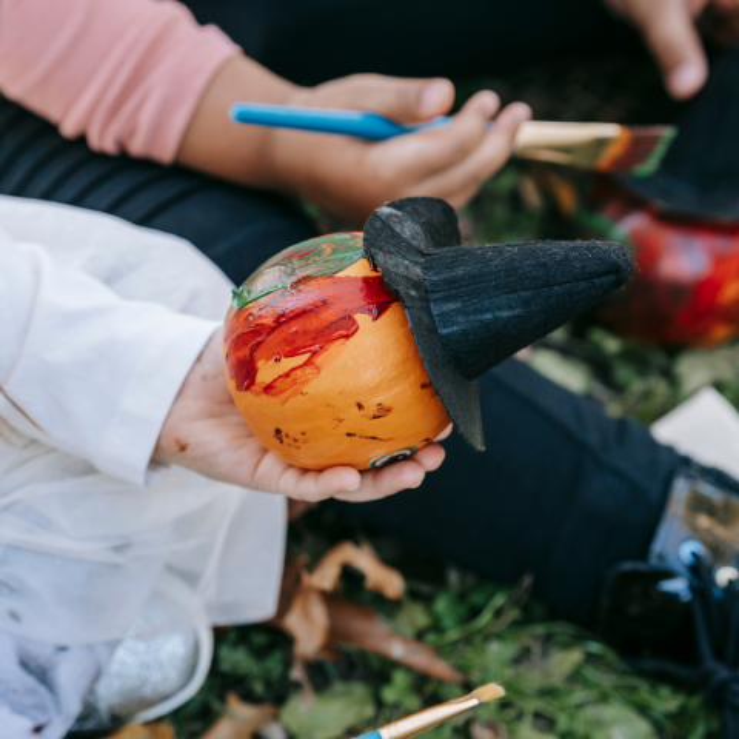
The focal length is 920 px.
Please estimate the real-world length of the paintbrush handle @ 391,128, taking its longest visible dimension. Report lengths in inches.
7.0 inches
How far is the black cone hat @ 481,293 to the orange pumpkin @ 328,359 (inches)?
2.1 inches
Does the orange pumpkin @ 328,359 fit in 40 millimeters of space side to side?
no
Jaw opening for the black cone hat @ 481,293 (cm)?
7.7 centimeters
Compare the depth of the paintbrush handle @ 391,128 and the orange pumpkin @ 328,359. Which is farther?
the paintbrush handle
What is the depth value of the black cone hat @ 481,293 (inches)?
11.7 inches
